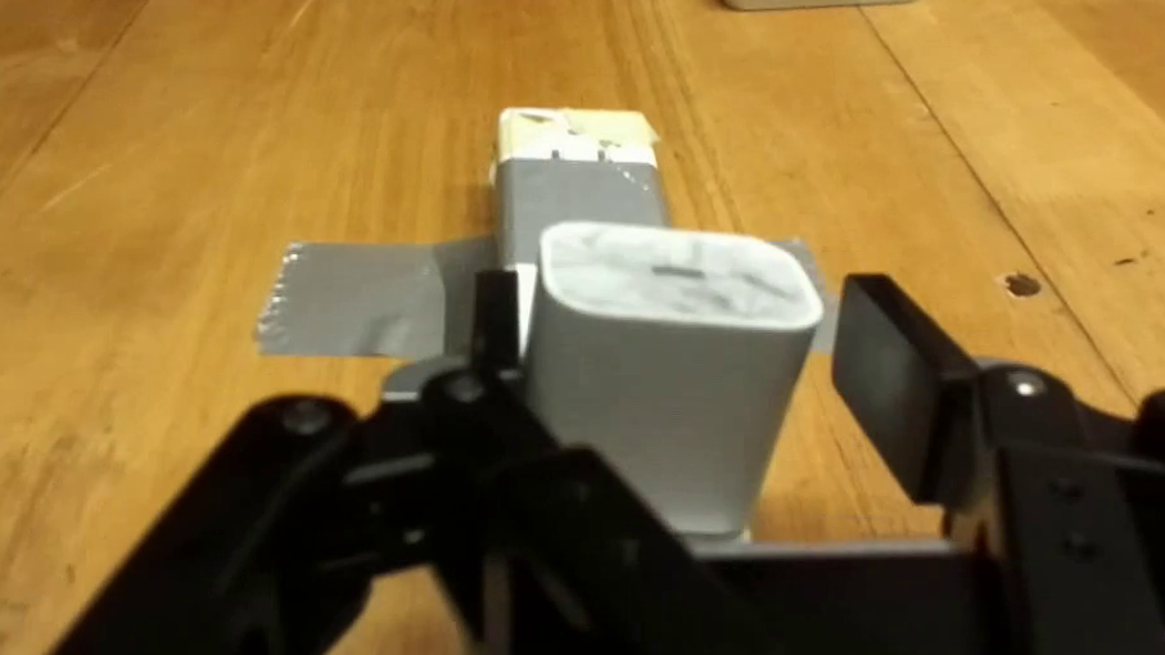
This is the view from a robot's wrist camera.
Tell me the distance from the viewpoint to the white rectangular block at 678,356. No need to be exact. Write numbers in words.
Fourteen centimetres.

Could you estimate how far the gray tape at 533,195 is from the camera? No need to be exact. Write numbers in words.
Twenty-four centimetres.

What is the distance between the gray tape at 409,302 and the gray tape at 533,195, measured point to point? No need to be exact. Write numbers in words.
Five centimetres.

